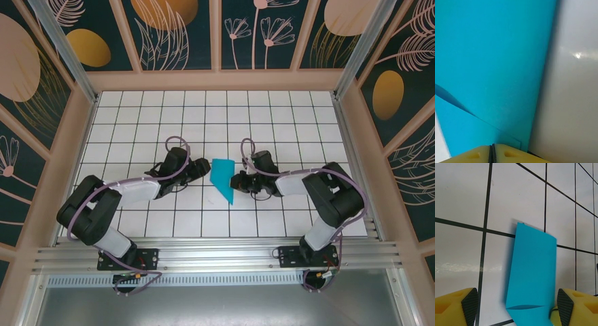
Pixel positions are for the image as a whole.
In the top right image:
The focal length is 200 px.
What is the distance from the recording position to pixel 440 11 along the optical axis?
0.123m

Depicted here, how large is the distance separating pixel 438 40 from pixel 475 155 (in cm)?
8.5

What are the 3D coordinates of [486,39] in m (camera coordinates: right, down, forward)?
(-0.015, -0.021, 0.099)

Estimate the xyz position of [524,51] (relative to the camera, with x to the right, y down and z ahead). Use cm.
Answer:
(0.3, -1.3, 8.5)

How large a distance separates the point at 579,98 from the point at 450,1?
0.093 meters

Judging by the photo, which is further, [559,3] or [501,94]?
[501,94]

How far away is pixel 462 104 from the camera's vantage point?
11.8cm

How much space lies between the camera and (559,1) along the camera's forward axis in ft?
0.246

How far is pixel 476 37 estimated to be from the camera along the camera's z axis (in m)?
0.103

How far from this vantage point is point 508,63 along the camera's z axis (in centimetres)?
9.1

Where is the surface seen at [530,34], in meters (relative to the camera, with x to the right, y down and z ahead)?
(0.006, -0.019, 0.082)

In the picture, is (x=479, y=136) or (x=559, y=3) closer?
(x=559, y=3)

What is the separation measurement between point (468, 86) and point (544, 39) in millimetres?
54

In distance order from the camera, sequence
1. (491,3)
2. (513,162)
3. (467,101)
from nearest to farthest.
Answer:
1. (513,162)
2. (491,3)
3. (467,101)

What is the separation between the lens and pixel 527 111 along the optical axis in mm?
88

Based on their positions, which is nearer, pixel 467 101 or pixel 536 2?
pixel 536 2

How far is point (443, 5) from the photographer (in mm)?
120

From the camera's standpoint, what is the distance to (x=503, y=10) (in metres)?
0.089

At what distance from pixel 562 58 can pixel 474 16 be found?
5.4cm

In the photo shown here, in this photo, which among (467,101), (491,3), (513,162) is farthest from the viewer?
(467,101)

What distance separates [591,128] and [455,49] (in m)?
0.086

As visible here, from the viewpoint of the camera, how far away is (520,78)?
88mm

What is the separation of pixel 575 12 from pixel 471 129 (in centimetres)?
8.3
